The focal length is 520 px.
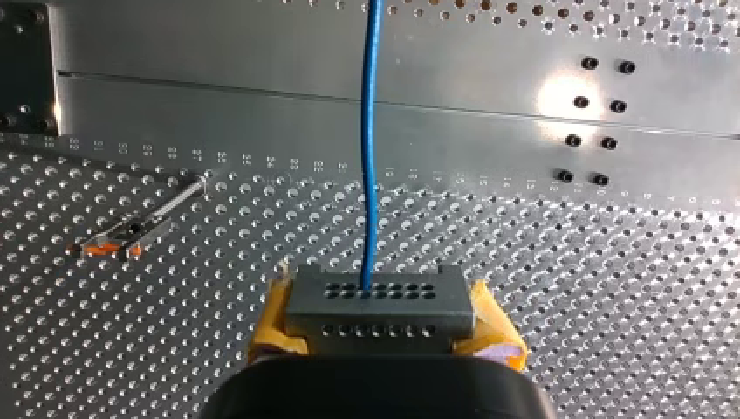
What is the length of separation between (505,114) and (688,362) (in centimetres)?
29.8

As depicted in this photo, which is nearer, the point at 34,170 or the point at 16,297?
the point at 34,170

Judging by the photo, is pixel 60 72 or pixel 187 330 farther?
pixel 187 330

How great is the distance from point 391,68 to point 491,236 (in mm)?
165

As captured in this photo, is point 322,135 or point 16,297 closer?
point 322,135

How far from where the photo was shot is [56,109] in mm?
419

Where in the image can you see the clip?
(131, 231)

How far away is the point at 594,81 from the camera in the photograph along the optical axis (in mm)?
418

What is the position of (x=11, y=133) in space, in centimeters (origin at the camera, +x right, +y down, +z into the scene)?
(-29.3, -7.4, 42.7)

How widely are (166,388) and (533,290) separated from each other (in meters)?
0.354

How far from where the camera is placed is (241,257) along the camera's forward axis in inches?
18.24

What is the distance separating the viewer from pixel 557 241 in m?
0.460

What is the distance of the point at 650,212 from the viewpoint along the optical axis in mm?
452

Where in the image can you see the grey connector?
[381, 306]

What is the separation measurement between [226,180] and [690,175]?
0.389 metres

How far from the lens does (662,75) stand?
41.7 centimetres

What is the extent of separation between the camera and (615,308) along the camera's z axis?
0.480 m

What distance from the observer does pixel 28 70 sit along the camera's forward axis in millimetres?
409

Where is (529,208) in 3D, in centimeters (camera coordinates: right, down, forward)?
(13.5, -1.3, 45.0)
